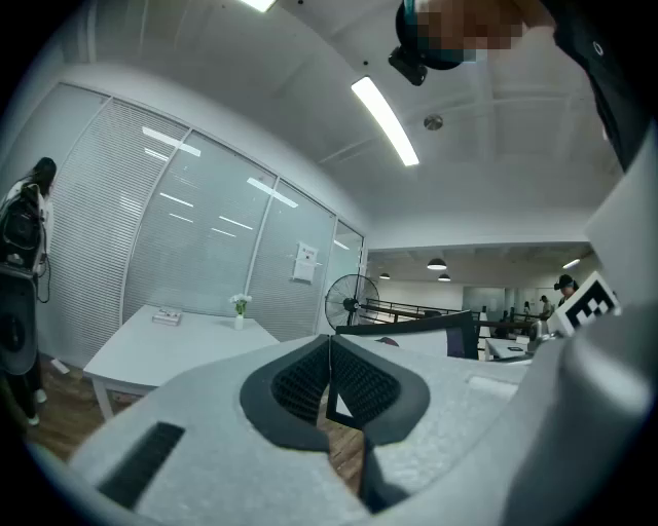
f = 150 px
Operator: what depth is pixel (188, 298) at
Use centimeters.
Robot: Roughly 104.8 cm from the viewpoint.
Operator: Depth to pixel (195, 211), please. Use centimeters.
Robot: The camera is 109.0 cm from pixel (195, 211).
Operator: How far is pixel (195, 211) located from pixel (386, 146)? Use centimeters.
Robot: roughly 277.8 cm
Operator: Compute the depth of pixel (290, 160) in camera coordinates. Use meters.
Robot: The camera is 1.802 m from pixel (290, 160).
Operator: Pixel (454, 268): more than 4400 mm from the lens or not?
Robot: Yes.
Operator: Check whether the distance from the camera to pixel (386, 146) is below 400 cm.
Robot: Yes.
